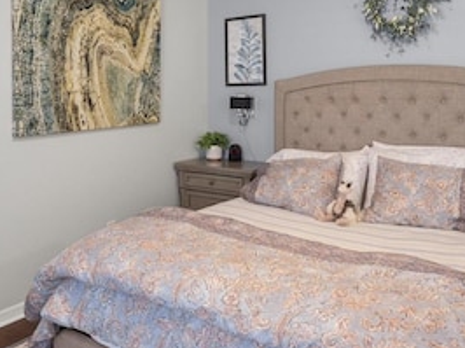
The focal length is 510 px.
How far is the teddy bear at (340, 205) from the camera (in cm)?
281.2
